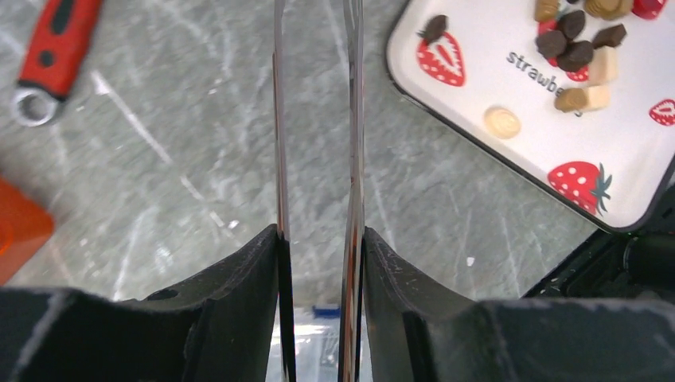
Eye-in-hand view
1. To get the orange box at (x=26, y=223) centred in the shot as soon as possible, should the camera turn left or right?
left
2. To set a sponge in the same half of the image as the part of the white strawberry-printed tray at (x=596, y=155), should the robot put it in the left or right half?
right
